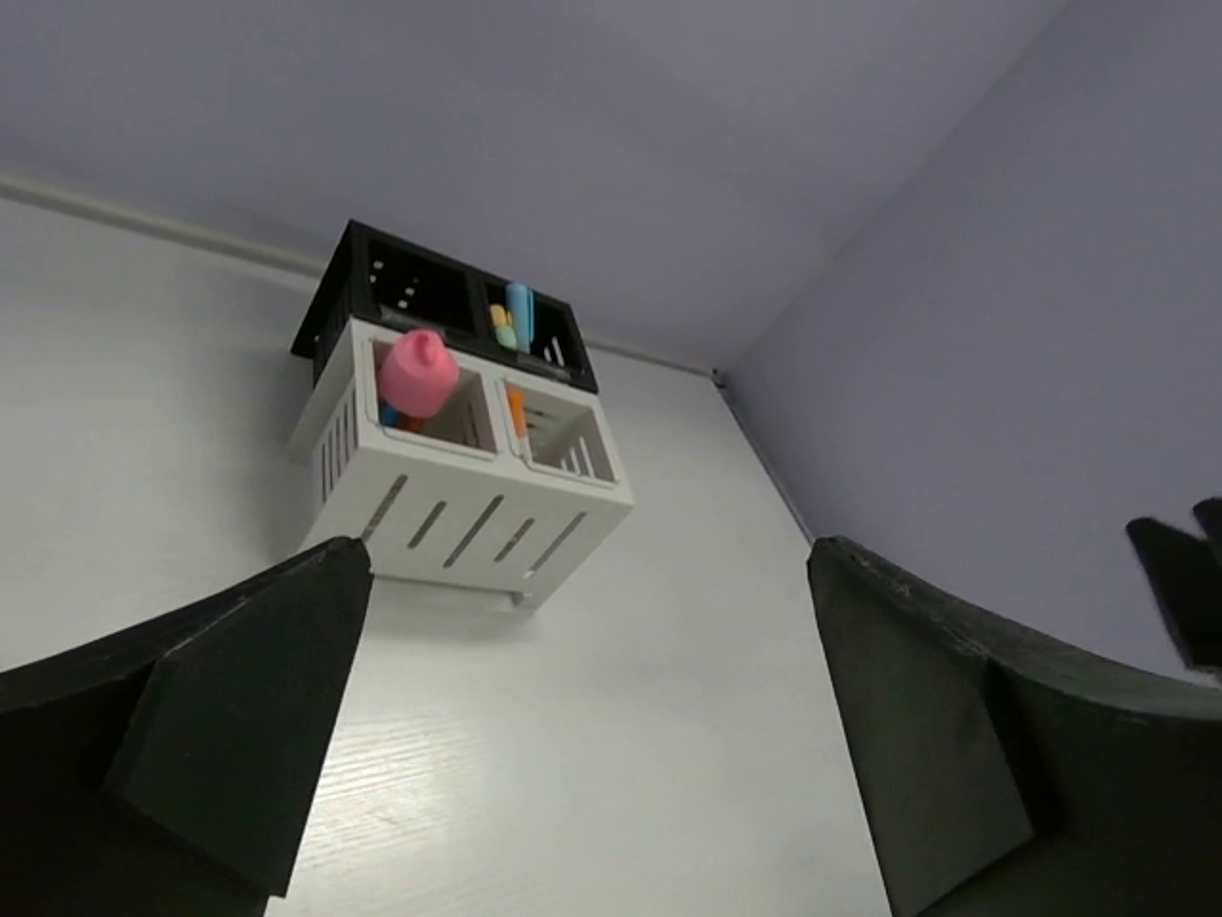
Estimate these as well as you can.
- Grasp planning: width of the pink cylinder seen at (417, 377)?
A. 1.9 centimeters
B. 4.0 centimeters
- B. 4.0 centimeters
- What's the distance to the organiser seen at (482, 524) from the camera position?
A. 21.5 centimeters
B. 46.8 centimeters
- B. 46.8 centimeters
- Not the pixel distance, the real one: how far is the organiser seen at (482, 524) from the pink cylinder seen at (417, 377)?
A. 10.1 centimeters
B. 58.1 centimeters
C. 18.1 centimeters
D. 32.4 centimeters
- A. 10.1 centimeters
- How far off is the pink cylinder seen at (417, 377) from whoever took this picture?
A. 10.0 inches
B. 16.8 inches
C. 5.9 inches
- B. 16.8 inches
